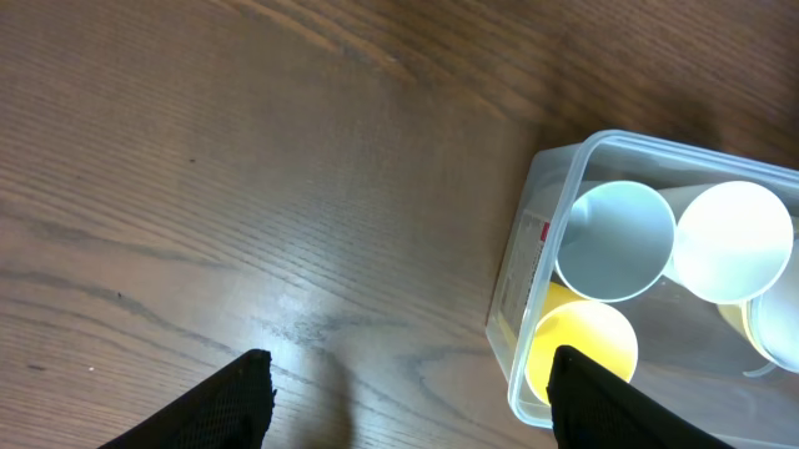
the container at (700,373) sideways distance from gripper (cm; count right as positive) = 27.5
the yellow cup at (581,323) L-R distance from jaws (cm; positive means right) = 12.4
